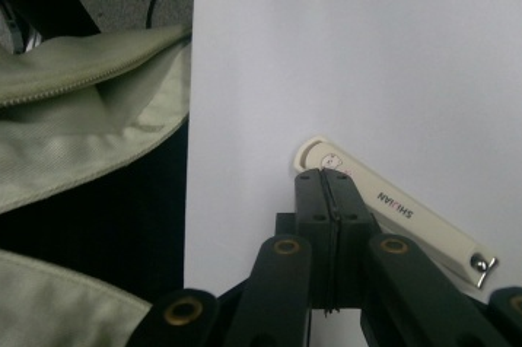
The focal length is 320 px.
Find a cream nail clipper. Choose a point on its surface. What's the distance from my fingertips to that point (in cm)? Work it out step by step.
Where the fingertips would meet: at (317, 193), depth ≈ 11.2 cm
Cream nail clipper: at (406, 217), depth ≈ 10.8 cm
Forward = object depth − fingertip depth = 10.8 − 11.2 = -0.4 cm
Right of the fingertips ≈ 3.0 cm
Down from the fingertips ≈ 0.8 cm
Straight-line distance = √(forward² + right² + down²) = √((-0.4)² + 3.0² + 0.8²) = 3.1 cm
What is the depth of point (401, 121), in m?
0.118
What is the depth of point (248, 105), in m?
0.126
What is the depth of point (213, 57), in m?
0.133
